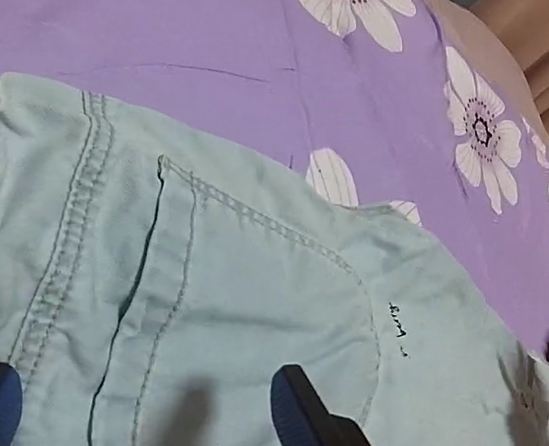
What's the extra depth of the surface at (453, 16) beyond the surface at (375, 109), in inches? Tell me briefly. Estimated 24.1 inches.
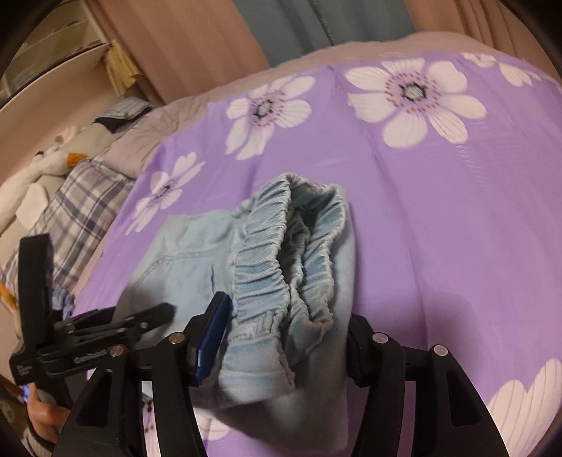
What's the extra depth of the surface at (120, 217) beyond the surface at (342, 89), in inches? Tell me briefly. Estimated 7.1 inches.
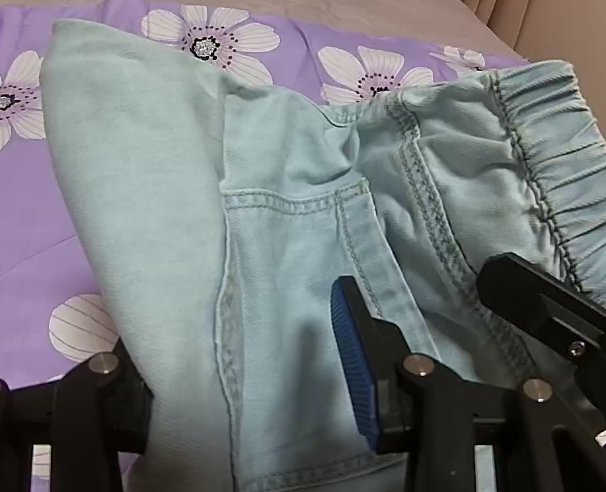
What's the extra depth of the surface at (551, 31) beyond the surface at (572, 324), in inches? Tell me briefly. Estimated 43.8 inches.
